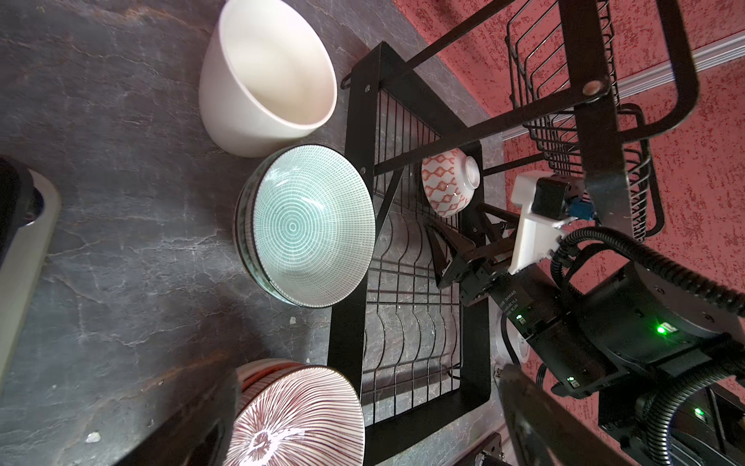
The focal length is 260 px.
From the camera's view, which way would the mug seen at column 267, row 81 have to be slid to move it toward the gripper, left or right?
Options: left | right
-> right
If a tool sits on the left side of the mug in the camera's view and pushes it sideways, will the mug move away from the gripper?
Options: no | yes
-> no
